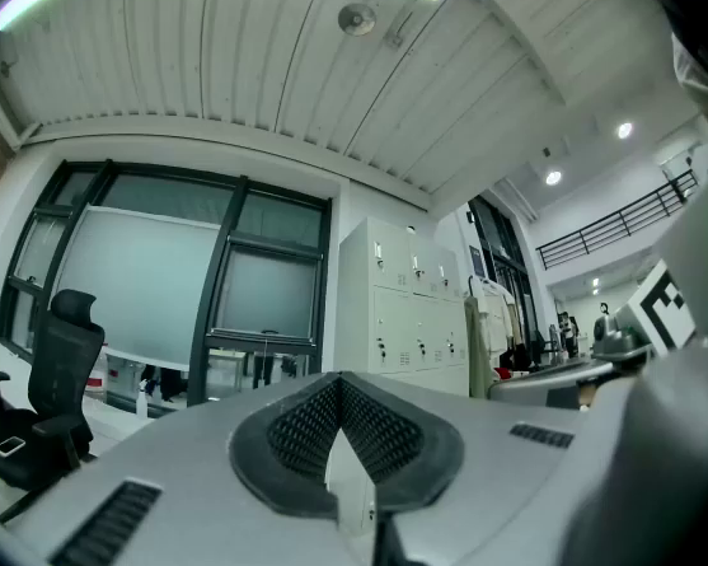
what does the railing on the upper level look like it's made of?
it looks like it's made of dark painted metal.
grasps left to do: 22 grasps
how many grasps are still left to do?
22 grasps left
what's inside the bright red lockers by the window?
the lockers are white, not red, and they're shut
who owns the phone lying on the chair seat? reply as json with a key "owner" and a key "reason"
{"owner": null, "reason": "can't tell who owns it from a photo"}
Distance from the screened pane at [262, 293] to the point at [387, 257]? Tell me briefly.
Close to 1.03 m.
Find the depth of the screened pane at [262, 293]. Tell me briefly.
Roughly 1.47 m from the viewpoint.
Work out how far the point at [398, 271] is from the camera's viewpoint. Tell me briefly.
Maybe 1.11 m.
